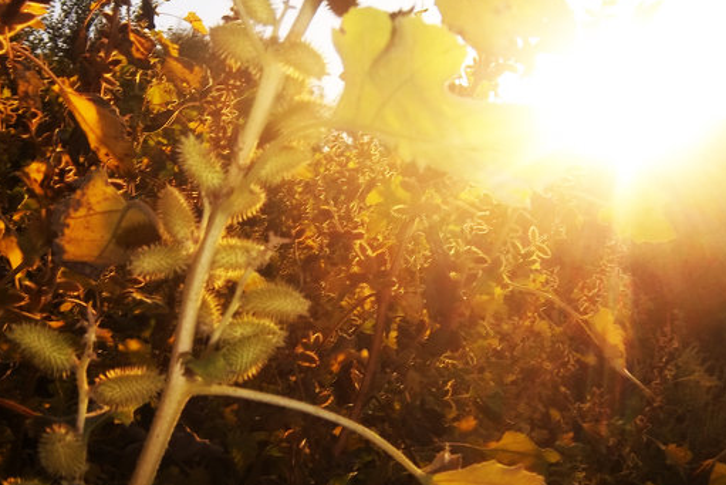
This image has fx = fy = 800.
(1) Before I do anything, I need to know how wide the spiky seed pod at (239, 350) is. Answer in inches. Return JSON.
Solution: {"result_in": 0.5}
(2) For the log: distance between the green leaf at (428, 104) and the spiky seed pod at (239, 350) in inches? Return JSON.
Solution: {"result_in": 3.0}
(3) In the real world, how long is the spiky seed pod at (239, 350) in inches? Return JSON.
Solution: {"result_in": 0.9}
